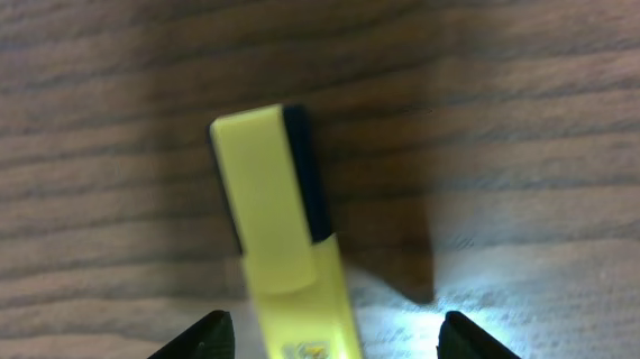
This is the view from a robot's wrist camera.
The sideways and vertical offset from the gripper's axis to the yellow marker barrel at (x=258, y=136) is 1.5 cm to the left and 5.0 cm up.
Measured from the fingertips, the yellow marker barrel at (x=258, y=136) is 5.3 cm away.
